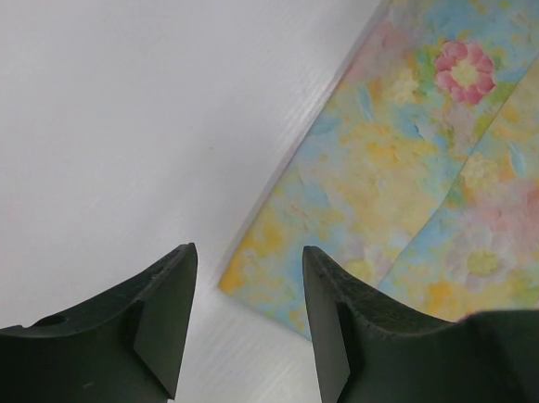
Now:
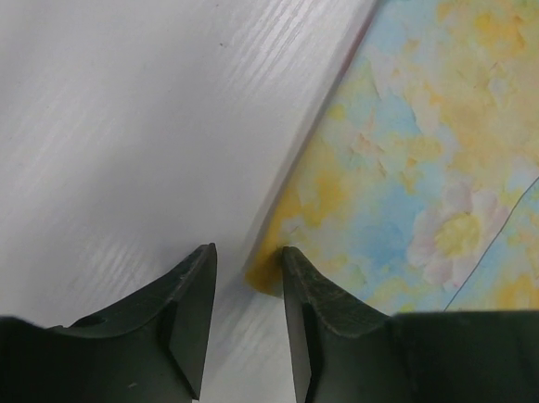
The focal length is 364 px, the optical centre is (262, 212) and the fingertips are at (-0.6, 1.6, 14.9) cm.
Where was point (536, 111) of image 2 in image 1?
[407, 200]
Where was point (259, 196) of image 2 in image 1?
[230, 235]
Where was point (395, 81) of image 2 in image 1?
[313, 176]
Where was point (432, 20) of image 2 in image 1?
[337, 145]
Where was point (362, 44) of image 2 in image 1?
[293, 156]
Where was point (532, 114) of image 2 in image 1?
[404, 202]
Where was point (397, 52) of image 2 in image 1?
[314, 160]
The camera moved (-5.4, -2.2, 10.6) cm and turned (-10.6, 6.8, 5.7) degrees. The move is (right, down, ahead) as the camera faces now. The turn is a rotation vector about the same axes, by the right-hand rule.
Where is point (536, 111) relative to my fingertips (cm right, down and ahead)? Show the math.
Match in image 1: (407, 200)
Lens distortion: small
With the camera's turn undone = (407, 200) rotated by (10.6, -6.8, -5.7) degrees = (357, 121)
Parallax in x = 357 - 536 = -179 px
Pixels from centre = 357 - 262 = 95 px
Depth = (focal length * move right - pixels from centre * move ahead) / parallax = (364 * (-5.4) - 95 * 10.6) / (-179) = (-1965.6 - 1007) / (-179) = -2972.6 / (-179) = 16.6 cm
Right of the camera ≈ 12.7 cm
Down from the camera ≈ -4.7 cm
From the fingertips = (right, down, depth) - fingertips = (12.7, -4.7, 16.6) - (-0.6, 1.6, 14.9) = (13.3, -6.3, 1.7) cm
Between the fingers? no
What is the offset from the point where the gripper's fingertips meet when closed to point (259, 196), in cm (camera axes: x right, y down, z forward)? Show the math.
Match in image 1: (230, 235)
Lens distortion: small
With the camera's turn undone = (230, 235) rotated by (10.6, -6.8, -5.7) degrees = (185, 173)
Parallax in x = 185 - 259 = -74 px
Pixels from centre = 185 - 262 = -77 px
Depth = (focal length * move right - pixels from centre * move ahead) / parallax = (364 * (-5.4) - (-77) * 10.6) / (-74) = (-1965.6 - (-816.2)) / (-74) = -1149.4 / (-74) = 15.5 cm
Right of the camera = (x - centre x) * depth / focal length = (259 - 262) * 15.5 / 364 = -0.1 cm
Down from the camera = (y - centre y) * depth / focal length = (196 - 212) * 15.5 / 364 = -0.7 cm
From the fingertips = (right, down, depth) - fingertips = (-0.1, -0.7, 15.5) - (-0.6, 1.6, 14.9) = (0.5, -2.3, 0.6) cm
Between the fingers? no
